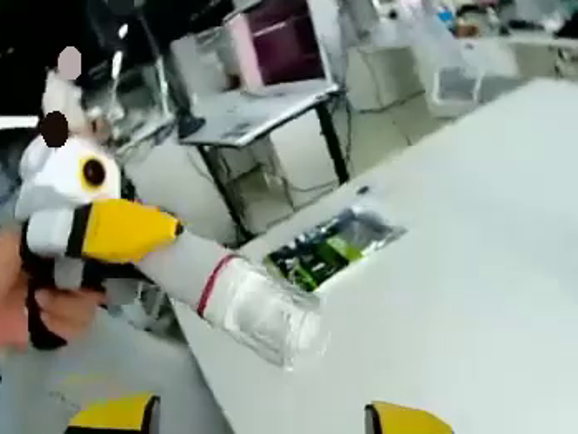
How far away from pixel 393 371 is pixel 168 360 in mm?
231

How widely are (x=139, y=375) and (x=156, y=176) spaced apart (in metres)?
1.481

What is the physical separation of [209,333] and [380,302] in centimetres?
18.2

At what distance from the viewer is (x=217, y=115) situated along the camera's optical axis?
74.0 cm

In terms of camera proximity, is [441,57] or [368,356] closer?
[368,356]

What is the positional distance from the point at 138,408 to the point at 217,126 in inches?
24.60

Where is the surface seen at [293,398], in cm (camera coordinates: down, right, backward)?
(14.3, 0.6, -25.2)

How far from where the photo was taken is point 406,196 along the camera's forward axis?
446mm

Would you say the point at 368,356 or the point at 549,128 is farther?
the point at 549,128

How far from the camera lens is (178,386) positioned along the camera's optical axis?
301 millimetres

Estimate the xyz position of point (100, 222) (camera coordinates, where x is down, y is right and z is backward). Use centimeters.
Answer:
(0.1, -8.0, -13.3)

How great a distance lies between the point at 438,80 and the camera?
176.8 cm

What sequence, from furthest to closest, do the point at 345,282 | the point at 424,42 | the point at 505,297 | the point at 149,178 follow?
1. the point at 424,42
2. the point at 149,178
3. the point at 345,282
4. the point at 505,297

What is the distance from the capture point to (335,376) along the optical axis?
0.256 m

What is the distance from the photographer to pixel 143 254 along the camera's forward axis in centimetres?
13.3

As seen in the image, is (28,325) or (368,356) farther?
(368,356)

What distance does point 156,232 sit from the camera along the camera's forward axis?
5.17 inches

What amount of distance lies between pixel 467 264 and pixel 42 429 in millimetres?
385

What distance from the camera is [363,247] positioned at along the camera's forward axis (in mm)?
385

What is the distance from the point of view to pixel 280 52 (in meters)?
0.658

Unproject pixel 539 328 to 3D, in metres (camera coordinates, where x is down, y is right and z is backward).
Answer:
(0.082, 0.198, -0.213)

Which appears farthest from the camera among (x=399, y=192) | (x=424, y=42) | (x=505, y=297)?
(x=424, y=42)

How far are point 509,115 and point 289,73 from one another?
17.67 inches
